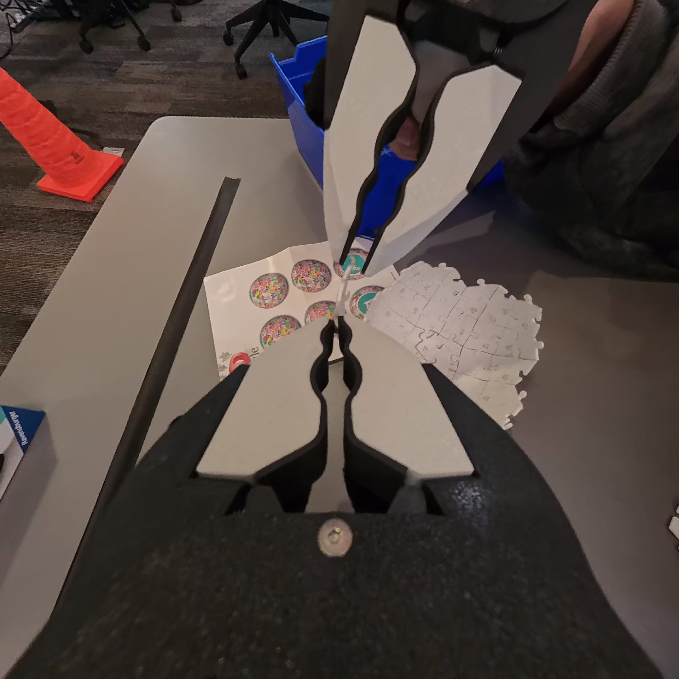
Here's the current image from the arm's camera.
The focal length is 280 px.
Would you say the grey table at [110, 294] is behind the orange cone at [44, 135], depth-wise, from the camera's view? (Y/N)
N
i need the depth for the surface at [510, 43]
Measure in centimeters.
10.9 centimeters
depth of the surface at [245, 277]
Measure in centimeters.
33.0 centimeters
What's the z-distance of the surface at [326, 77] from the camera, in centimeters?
11.6 centimeters
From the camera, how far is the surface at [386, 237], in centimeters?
12.7 centimeters
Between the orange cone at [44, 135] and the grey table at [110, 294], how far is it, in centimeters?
151.3 centimeters
